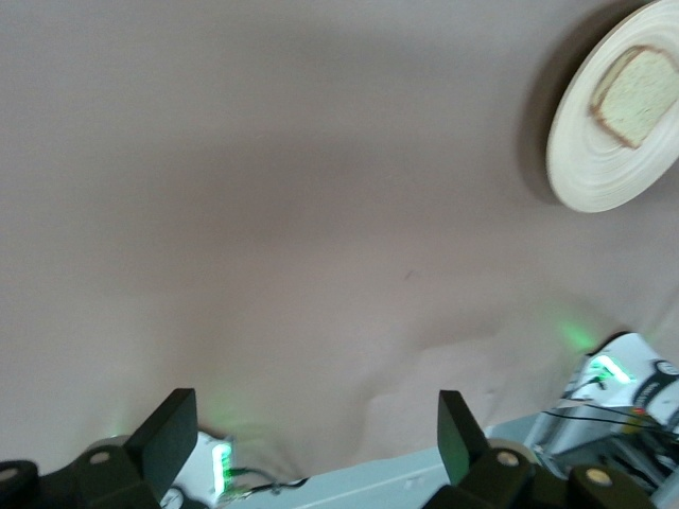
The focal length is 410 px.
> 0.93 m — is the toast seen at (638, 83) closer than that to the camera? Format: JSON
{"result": true}
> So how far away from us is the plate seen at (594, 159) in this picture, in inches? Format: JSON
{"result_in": 25.1}
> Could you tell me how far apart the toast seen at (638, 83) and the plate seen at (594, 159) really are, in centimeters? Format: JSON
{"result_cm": 11.6}
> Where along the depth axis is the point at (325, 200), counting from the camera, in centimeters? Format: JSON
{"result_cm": 53.5}
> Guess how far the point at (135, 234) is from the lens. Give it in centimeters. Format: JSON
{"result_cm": 47.3}
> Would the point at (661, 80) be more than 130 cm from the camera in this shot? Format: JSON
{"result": false}
